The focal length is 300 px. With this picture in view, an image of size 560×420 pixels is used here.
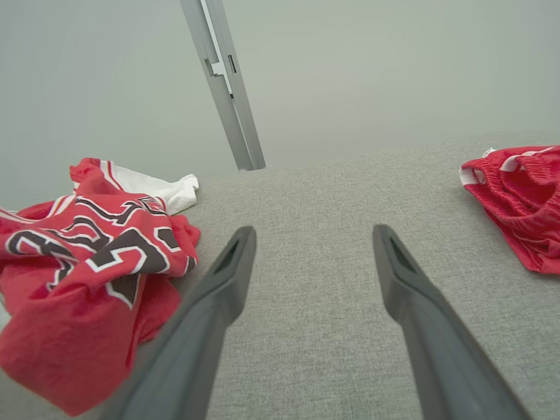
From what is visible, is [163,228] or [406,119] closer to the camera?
[163,228]

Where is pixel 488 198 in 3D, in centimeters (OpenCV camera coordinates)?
(18.1, -1.0, 24.1)

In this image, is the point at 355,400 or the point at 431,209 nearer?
the point at 355,400

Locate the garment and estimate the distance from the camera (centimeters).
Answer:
[77, 266], 16.0 centimeters

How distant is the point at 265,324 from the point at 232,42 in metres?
0.593

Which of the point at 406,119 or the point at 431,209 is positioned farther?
the point at 406,119

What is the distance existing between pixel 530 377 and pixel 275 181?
309 millimetres

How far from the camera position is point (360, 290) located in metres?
0.210

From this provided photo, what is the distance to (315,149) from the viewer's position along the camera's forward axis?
0.723 m

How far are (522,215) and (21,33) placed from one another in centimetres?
93.1

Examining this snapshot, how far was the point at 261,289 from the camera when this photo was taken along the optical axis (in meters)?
0.231

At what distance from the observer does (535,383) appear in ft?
0.461

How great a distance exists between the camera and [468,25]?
0.556m

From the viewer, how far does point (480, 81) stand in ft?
2.003

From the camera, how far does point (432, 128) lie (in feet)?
2.206

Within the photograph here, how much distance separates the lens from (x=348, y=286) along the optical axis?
216mm

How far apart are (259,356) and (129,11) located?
70.7cm

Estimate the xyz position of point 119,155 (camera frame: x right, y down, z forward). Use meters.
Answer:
(-0.409, -0.140, 0.777)
